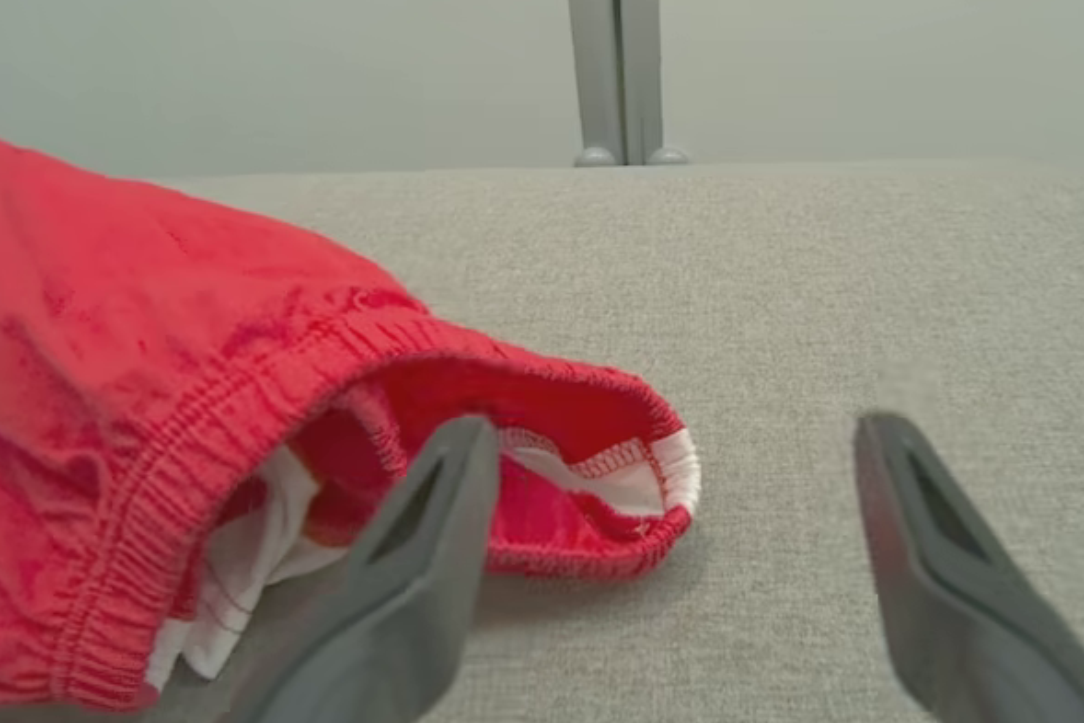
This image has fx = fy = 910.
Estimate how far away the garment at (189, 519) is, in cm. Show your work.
Actual size ≈ 11.2 cm
Endpoints: (131, 709), (282, 221)
Size in pixels = √((282 - 131)² + (709 - 221)²) = 511 px
Depth = focal length × actual size / size in pixels = 910 × 11.2 / 511 = 19.9 cm
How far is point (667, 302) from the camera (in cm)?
33.6
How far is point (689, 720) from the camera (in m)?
0.203
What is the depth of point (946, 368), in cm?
29.9
